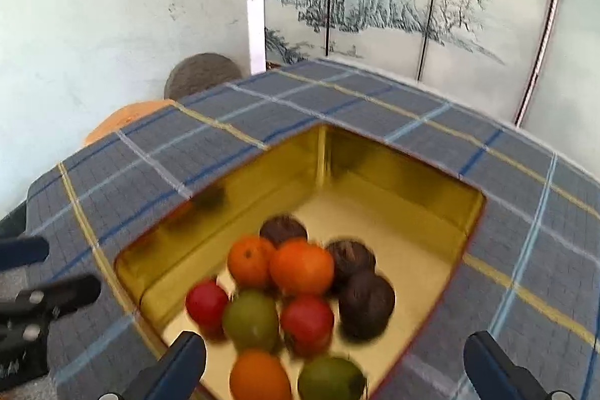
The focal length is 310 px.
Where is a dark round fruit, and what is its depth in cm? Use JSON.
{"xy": [366, 301], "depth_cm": 17.9}
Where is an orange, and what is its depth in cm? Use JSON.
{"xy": [260, 383], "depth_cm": 14.6}
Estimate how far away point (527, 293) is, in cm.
22.5
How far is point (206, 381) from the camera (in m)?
0.171
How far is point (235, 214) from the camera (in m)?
0.258
